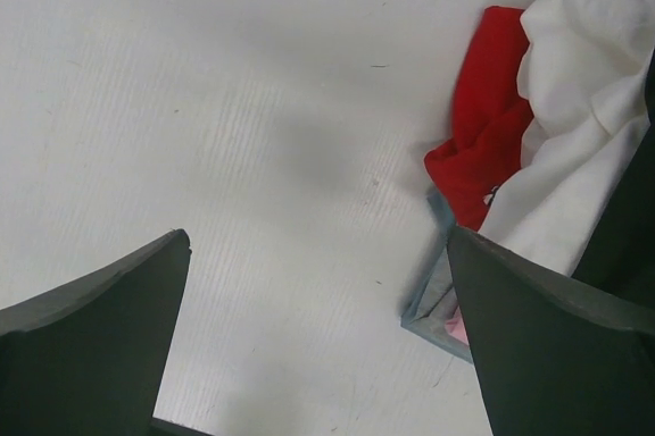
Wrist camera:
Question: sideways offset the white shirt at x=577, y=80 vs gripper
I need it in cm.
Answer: right 15.0 cm

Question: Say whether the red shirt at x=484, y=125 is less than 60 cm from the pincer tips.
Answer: yes

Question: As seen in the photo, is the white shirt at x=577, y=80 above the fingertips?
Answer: yes

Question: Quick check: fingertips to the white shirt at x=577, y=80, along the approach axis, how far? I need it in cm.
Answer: ~13.1 cm

